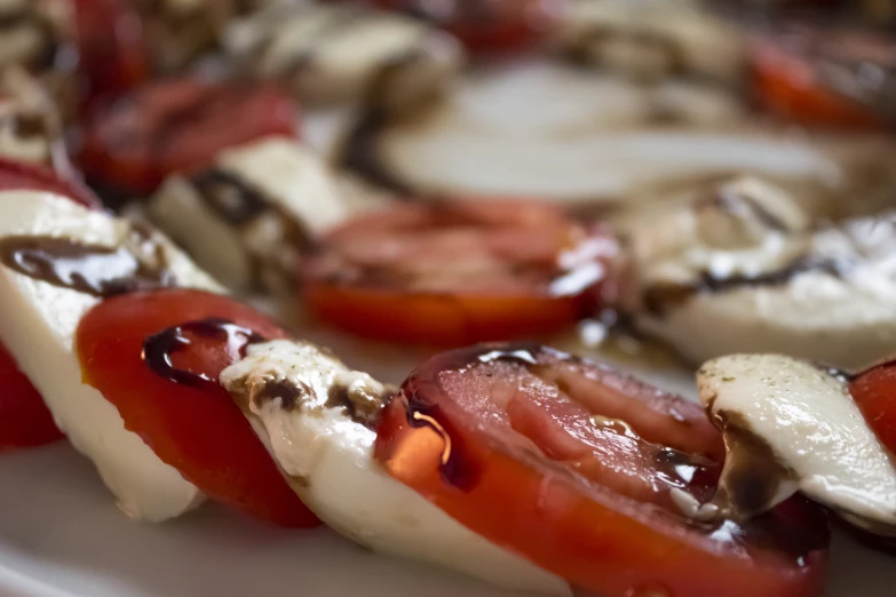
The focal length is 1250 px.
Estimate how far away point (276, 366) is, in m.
0.180
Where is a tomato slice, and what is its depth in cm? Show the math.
Pixel: (459, 273)
Edges: (303, 280), (615, 264)
Apparent span = sqrt((615 - 303)^2 + (280 - 264)^2) = 312 px
True span: about 5.8 cm
Depth = focal length * true span / apparent span = 1250 * 5.8 / 312 = 23.2 cm
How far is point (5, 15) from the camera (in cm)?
27.6
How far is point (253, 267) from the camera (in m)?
0.244
